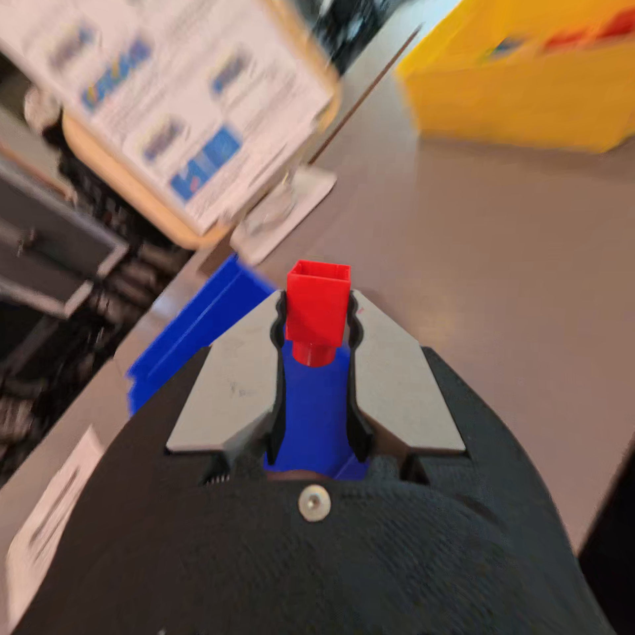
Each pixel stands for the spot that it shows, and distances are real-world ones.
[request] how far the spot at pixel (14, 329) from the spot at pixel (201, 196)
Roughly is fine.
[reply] 188 centimetres
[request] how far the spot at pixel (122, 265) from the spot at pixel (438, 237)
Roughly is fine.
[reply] 290 centimetres
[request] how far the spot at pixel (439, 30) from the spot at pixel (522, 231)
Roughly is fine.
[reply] 34 centimetres
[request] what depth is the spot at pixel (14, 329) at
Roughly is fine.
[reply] 148 centimetres
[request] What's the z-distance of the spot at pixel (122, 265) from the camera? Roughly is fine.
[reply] 245 centimetres
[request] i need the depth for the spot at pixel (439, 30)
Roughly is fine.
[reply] 39 centimetres
